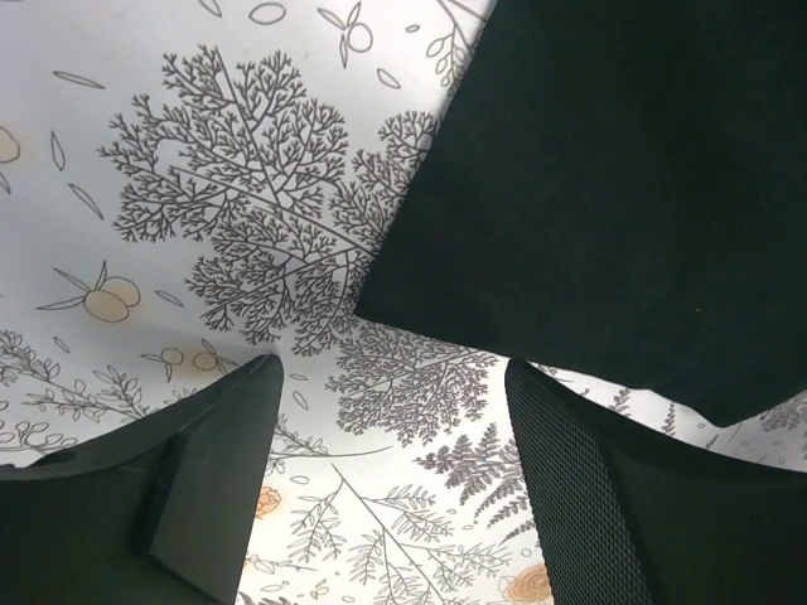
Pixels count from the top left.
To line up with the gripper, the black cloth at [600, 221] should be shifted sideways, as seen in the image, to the left.
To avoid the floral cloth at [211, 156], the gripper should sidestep right.
